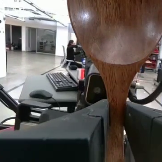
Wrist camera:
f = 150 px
Query: 2100 mm — is the keyboard at [62, 81] closer than that to the camera?
Result: yep
Query: Which object lies further away from the lens, pixel [21, 127] or the dark wooden spoon at [118, 40]?
Result: pixel [21, 127]
Query: How far is pixel [144, 48] from me, looking through this camera in millimetres?
Result: 91 mm
Query: So how far away from us is pixel [49, 49] in this picture in millimetres?
Result: 5868 mm
